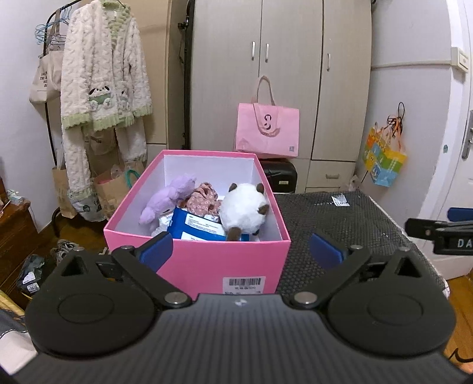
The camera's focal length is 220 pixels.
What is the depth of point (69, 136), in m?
0.71
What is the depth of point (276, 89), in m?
1.09
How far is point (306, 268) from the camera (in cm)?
32.6
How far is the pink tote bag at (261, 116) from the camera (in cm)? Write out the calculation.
Physical size ~ 31.4 cm
Edges: (237, 115), (299, 118)
Size in the image = sqrt((299 - 237)**2 + (118 - 115)**2) = 62 px
Distance = focal length * physical size / size in the image = 220 * 31.4 / 62 = 111.4 cm
